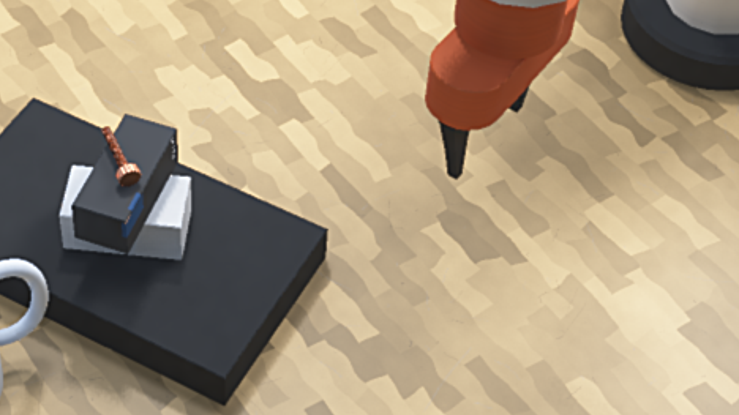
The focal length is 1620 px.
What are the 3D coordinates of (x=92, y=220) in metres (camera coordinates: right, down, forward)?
(-0.168, 0.008, 0.977)

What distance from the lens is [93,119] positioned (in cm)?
115.0

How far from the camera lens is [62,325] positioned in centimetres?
103.7

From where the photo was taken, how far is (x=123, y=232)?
0.98 m

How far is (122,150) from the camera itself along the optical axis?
100.2 centimetres

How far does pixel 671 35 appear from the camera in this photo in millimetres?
1191

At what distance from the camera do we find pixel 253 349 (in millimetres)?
1014

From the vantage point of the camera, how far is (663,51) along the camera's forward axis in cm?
119.3

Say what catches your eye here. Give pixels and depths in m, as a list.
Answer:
- box (128, 295): 1.015 m

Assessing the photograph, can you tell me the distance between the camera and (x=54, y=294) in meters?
1.01
